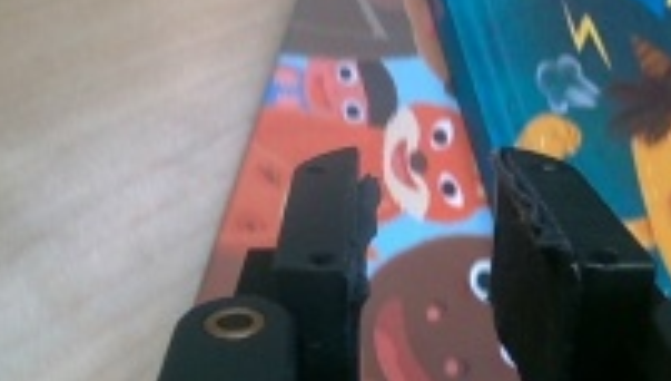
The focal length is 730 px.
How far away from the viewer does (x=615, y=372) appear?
0.076 meters

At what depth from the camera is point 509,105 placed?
17.0cm

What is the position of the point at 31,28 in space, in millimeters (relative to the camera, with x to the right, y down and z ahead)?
(-73, -39, 178)

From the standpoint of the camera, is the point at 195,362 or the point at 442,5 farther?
the point at 442,5

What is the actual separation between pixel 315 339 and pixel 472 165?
10.2cm

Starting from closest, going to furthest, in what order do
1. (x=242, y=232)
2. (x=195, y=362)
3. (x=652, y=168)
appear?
(x=195, y=362) < (x=242, y=232) < (x=652, y=168)

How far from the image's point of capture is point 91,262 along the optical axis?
16.3 cm

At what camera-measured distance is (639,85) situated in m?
0.183

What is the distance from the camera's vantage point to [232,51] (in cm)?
18.9

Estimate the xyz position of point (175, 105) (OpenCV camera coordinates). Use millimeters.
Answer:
(-39, -21, 180)

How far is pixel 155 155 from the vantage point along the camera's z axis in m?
0.175

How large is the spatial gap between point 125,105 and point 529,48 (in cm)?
10.0

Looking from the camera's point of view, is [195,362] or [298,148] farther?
[298,148]

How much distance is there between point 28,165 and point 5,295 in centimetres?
3.0

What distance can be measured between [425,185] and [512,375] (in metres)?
0.046

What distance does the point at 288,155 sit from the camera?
0.527 ft

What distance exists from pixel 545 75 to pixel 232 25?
0.082 m

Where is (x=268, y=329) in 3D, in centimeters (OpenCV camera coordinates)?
(-0.7, 1.4, 7.3)

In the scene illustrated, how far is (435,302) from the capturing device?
0.517 ft

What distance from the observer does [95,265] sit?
163 millimetres

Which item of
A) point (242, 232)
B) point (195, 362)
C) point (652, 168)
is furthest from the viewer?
point (652, 168)

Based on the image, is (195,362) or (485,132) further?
(485,132)

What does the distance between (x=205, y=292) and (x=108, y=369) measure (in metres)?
0.032
